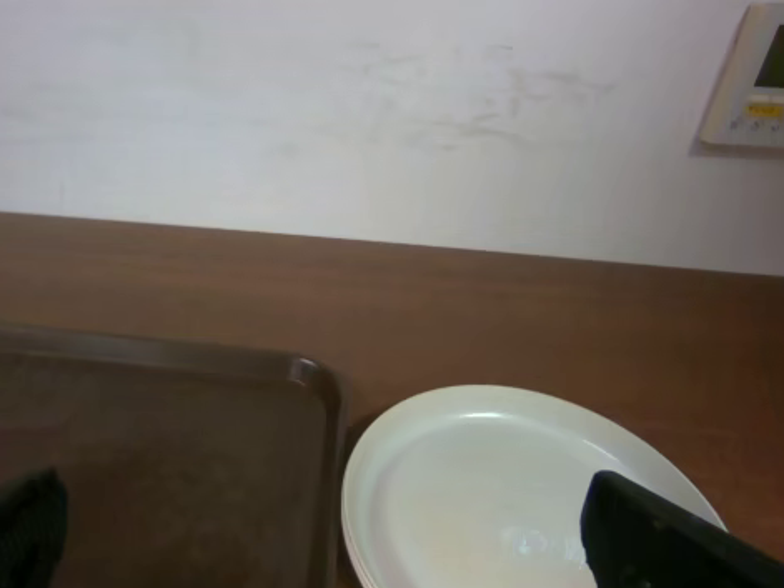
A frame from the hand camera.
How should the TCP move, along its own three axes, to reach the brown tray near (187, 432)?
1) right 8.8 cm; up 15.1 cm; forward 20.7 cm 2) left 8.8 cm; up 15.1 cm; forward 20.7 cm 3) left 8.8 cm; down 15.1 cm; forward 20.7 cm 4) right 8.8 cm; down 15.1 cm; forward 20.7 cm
3
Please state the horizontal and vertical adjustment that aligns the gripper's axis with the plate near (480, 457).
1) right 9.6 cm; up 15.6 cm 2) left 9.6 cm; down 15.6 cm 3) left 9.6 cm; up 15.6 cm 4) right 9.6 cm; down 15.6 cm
4
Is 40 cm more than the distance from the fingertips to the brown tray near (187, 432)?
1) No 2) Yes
2
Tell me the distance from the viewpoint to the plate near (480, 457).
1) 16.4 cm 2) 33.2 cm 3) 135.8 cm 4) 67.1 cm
2
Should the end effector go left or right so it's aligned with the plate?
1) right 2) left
1
